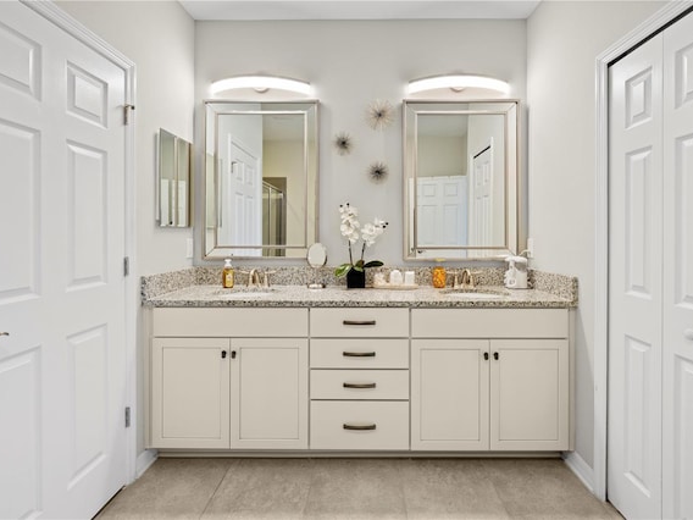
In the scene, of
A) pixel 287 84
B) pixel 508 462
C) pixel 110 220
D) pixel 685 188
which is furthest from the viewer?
pixel 287 84

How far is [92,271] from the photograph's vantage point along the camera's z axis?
207 cm

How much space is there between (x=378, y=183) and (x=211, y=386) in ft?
4.96

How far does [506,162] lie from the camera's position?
3.10 m

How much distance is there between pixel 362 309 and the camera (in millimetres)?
2534

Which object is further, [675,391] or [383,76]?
[383,76]

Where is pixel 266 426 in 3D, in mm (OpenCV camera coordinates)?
(-393, 821, 2546)

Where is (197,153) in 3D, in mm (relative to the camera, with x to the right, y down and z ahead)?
(-918, -657, 3187)

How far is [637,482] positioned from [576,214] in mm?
1172

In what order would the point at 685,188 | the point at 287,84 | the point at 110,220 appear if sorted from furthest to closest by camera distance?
the point at 287,84
the point at 110,220
the point at 685,188

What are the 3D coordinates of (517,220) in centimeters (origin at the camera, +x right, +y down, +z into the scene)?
(104, -24, 308)

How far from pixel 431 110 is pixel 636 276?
5.28 ft

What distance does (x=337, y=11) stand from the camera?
9.93ft

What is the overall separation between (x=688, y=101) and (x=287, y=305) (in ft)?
5.97

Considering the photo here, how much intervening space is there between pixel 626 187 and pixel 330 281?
1.71 metres

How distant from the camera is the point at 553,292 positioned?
2.69m

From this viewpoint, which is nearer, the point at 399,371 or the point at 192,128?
the point at 399,371

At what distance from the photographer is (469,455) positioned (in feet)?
8.58

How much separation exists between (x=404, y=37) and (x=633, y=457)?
2531 mm

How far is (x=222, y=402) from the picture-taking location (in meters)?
2.55

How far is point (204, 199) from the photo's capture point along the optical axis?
3.14 m

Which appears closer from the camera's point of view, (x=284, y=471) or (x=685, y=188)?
(x=685, y=188)

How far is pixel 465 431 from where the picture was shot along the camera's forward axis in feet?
8.25
